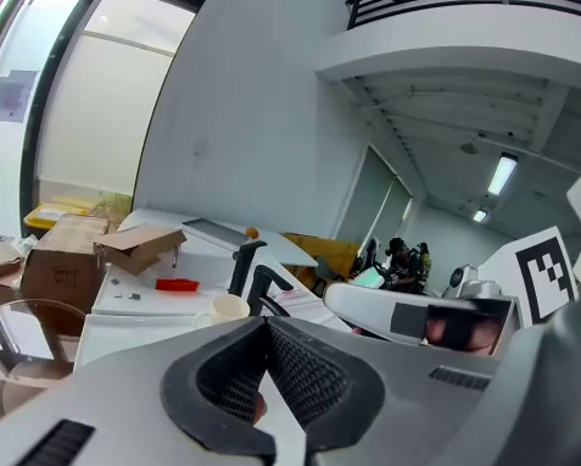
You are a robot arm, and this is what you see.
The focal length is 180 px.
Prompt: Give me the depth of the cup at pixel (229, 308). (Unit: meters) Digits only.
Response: 0.38

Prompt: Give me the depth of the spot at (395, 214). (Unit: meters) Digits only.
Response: 4.16

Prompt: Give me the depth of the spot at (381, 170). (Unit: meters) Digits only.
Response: 3.09

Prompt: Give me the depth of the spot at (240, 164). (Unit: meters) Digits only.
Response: 1.39

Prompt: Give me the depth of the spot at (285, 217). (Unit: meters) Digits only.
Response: 1.89

